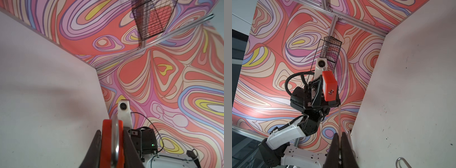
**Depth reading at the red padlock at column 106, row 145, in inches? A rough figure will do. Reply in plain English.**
The red padlock at column 106, row 145 sits about 3 in away.

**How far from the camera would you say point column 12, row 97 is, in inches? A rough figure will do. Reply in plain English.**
Roughly 9 in from the viewpoint.

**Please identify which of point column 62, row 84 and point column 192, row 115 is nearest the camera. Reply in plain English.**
Point column 62, row 84.

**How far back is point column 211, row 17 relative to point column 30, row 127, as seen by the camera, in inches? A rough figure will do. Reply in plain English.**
It's 17 in deeper.

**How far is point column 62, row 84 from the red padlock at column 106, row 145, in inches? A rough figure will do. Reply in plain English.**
~15 in

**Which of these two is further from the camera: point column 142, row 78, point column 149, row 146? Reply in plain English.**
Point column 142, row 78 lies farther out.

